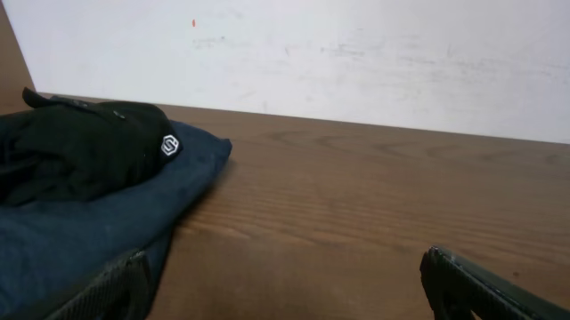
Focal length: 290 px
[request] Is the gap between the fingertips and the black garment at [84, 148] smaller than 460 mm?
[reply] yes
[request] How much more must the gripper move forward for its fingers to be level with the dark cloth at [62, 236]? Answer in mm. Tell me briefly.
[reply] Around 87 mm forward.
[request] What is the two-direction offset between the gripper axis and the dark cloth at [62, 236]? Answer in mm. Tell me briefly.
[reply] It's 158 mm to the left and 66 mm down.
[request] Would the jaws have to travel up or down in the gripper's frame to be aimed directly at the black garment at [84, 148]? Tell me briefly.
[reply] Shift down.
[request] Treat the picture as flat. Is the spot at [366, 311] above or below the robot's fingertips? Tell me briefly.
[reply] In the picture, the spot at [366, 311] is below the robot's fingertips.
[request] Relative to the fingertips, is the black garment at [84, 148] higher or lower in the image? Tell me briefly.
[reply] In the image, the black garment at [84, 148] appears higher than the fingertips.
